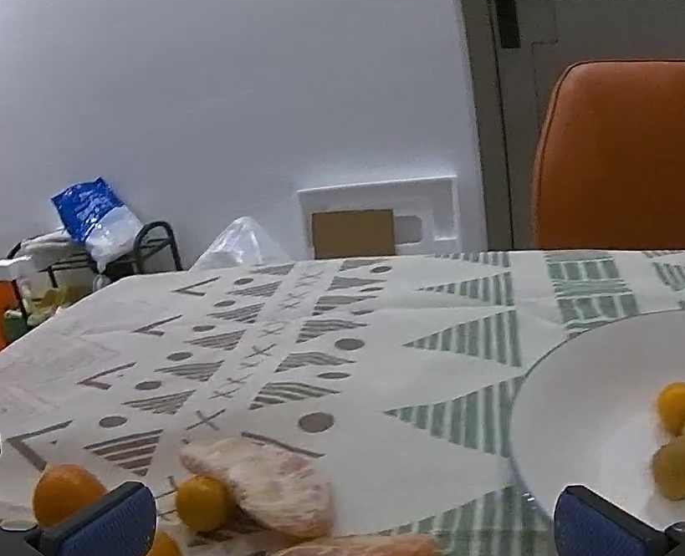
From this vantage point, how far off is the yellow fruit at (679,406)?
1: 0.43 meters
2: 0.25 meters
2: 0.25 meters
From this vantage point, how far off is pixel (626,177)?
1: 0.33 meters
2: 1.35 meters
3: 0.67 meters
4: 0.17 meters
3: 0.67 meters
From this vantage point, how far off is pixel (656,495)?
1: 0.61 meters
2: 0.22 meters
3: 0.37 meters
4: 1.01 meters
2: 0.22 meters
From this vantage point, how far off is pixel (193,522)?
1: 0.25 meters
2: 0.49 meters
1: 0.25 meters
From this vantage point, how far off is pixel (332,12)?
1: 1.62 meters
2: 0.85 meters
1: 1.62 meters
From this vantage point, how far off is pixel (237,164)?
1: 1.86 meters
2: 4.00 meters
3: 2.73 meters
1: 1.86 meters
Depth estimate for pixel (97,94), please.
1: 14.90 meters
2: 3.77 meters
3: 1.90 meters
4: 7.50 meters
3: 1.90 meters
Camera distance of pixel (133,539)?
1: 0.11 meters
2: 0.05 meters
1: 0.11 meters
